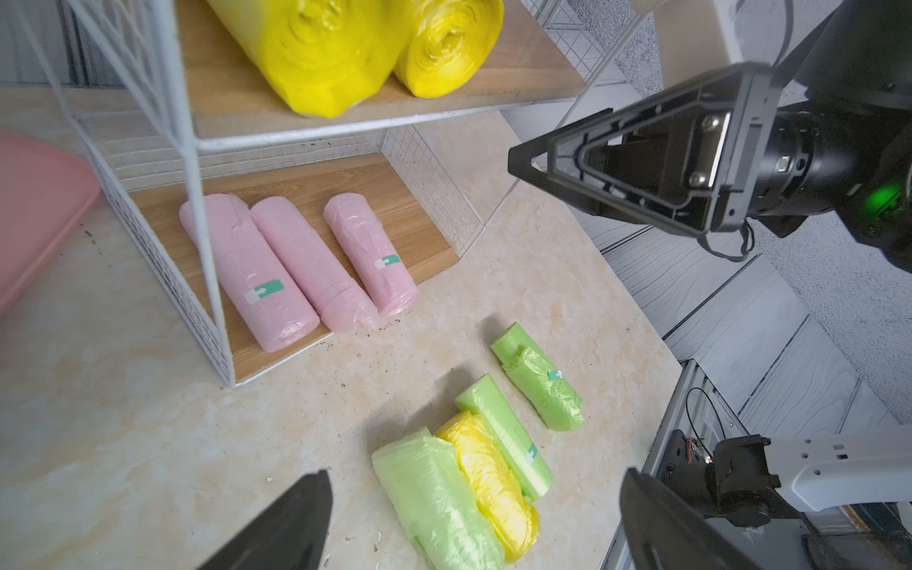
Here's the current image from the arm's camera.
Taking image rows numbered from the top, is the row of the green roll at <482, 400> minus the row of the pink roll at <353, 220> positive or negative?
positive
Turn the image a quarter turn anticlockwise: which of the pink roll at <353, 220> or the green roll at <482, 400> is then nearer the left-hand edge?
the pink roll
